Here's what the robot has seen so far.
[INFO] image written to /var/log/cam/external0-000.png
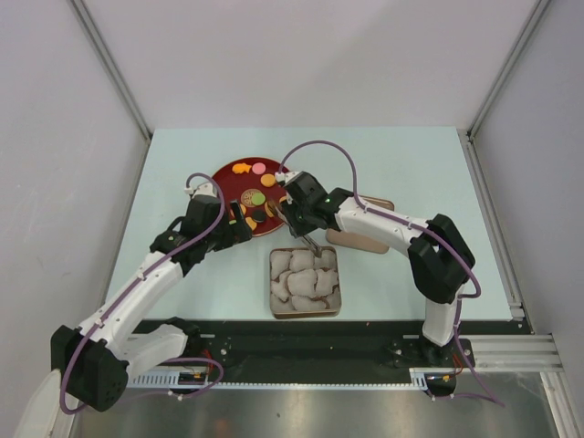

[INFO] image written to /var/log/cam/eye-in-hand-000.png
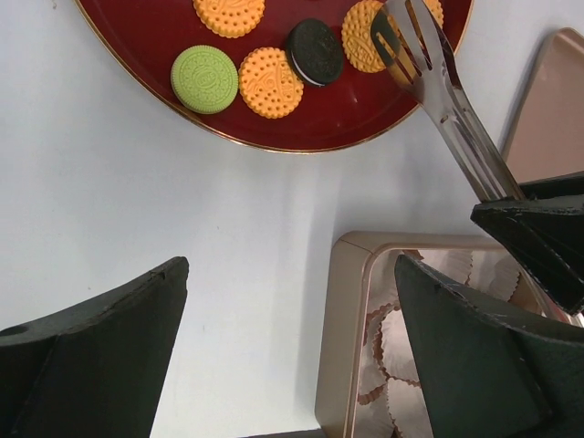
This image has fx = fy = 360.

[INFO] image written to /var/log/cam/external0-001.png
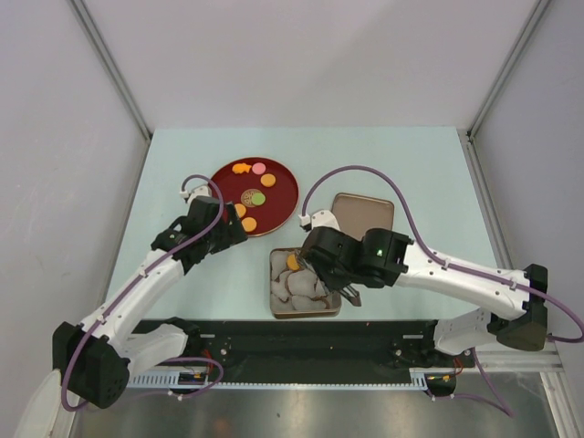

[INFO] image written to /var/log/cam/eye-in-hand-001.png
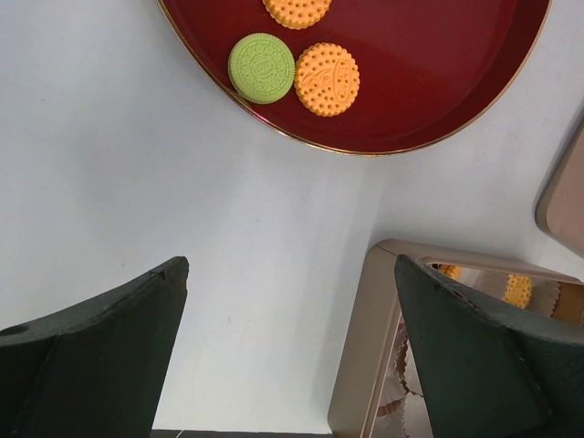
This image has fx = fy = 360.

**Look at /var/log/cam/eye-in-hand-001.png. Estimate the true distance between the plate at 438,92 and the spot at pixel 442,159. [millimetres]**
Approximately 53 millimetres.

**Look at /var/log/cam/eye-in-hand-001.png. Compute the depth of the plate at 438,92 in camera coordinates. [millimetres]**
Roughly 279 millimetres from the viewpoint.

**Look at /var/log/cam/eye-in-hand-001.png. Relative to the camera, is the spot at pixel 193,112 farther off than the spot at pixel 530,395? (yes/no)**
yes

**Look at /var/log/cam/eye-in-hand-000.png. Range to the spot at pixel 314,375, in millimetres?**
Around 307 millimetres.

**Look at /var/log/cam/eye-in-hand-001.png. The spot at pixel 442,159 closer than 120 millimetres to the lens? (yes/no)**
no

